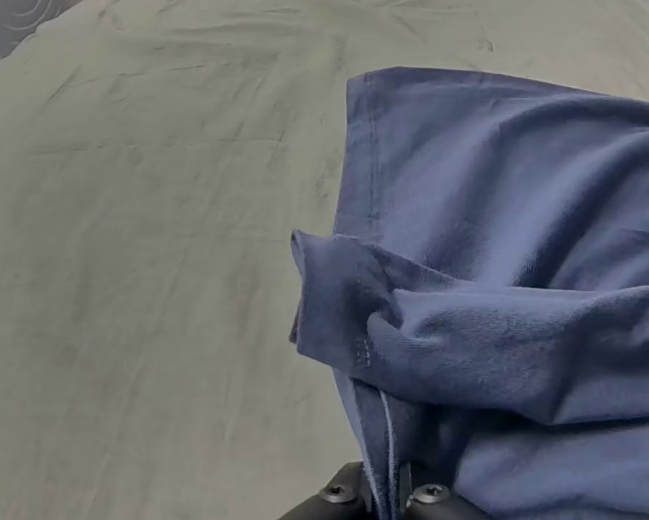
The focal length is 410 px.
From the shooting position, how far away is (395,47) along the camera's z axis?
0.327 metres

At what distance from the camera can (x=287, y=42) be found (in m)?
0.353

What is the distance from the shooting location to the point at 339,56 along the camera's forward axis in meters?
0.323

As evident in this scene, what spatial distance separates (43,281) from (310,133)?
18.9cm

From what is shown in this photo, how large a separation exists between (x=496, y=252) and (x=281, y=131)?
0.528ft

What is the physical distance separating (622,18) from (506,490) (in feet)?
2.062

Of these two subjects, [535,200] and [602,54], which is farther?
[602,54]

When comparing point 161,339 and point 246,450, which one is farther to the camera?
point 161,339

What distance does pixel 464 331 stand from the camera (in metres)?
0.125

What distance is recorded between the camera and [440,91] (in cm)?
25.3

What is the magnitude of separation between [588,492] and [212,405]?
0.147 meters

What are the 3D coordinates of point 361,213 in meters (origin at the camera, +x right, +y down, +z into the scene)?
(0.018, -0.023, 0.204)

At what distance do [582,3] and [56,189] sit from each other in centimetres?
66.0

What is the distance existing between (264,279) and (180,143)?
14.0 centimetres

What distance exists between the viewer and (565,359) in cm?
12.0

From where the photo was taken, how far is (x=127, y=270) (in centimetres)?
20.7

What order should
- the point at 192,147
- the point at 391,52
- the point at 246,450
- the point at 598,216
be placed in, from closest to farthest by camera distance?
the point at 246,450, the point at 598,216, the point at 192,147, the point at 391,52

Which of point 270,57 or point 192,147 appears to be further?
point 270,57

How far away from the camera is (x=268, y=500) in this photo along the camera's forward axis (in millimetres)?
133

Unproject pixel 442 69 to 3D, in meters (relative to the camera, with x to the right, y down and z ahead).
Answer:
(0.080, -0.139, 0.268)

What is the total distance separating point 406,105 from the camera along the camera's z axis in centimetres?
25.1

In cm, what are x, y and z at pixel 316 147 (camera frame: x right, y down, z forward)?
(-0.6, -6.9, 24.7)

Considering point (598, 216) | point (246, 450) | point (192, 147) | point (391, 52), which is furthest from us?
point (391, 52)
